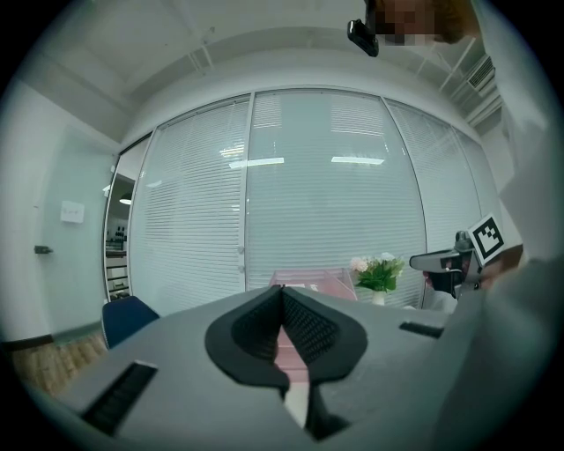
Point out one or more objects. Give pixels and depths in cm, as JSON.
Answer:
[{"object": "organizer", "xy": [303, 280], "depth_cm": 58.2}]

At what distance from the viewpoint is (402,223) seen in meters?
0.618

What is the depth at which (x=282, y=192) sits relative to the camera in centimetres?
69.3

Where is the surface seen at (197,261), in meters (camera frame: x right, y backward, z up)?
(-0.487, -0.677, -0.211)

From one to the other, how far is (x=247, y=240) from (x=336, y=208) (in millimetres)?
491

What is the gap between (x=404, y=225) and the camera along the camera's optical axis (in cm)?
61.6

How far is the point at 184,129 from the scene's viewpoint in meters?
0.872

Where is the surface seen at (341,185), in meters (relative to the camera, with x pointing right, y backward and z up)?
(0.322, -0.676, 0.215)

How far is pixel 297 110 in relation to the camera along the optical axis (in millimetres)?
782

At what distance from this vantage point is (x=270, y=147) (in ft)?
2.439

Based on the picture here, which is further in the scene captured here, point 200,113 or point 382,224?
point 200,113

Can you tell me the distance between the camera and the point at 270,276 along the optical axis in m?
0.635

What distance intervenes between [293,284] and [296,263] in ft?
0.326

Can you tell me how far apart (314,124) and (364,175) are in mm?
471

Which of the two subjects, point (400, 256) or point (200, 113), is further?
point (200, 113)

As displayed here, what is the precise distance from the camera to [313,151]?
71.9 centimetres

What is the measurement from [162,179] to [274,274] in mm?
1096
